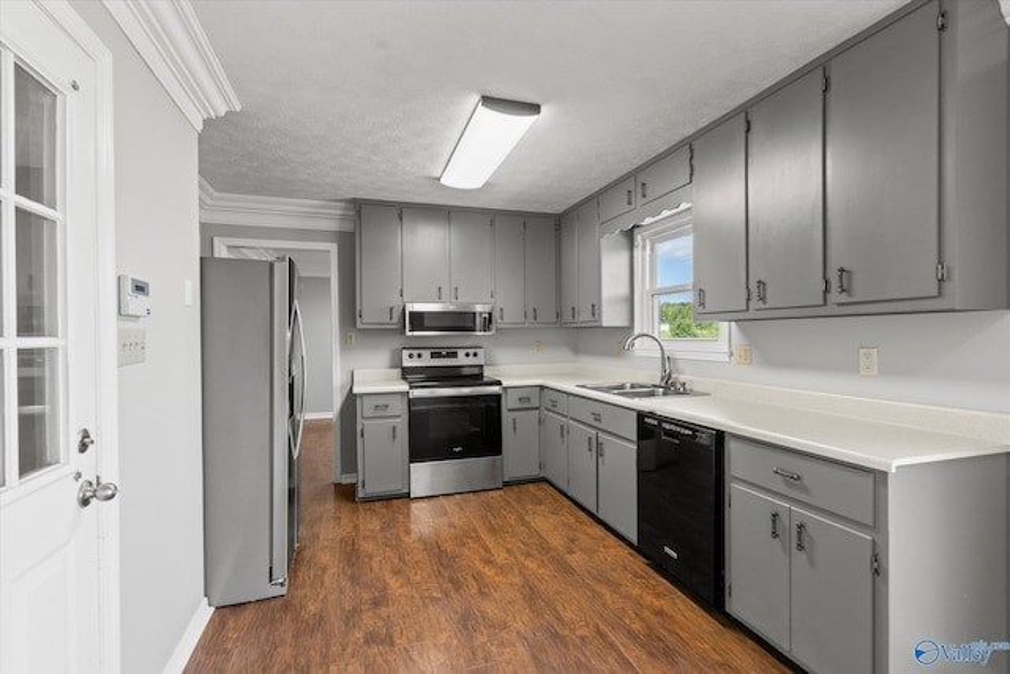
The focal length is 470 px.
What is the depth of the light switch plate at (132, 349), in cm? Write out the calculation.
Edge pixels: (131, 327), (131, 365)
Physical size ~ 12.1 cm
Size in the image = 365 - 327 = 38 px
Depth = focal length * physical size / size in the image = 470 * 12.1 / 38 = 149.7 cm
